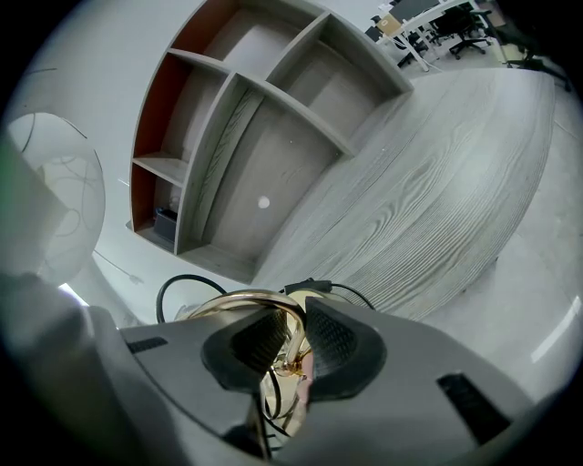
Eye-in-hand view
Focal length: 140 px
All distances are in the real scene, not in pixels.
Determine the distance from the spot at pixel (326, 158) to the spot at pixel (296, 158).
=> 9.3 cm
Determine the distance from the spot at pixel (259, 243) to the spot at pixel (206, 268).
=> 23.7 cm
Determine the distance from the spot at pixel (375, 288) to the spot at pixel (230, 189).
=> 47.7 cm
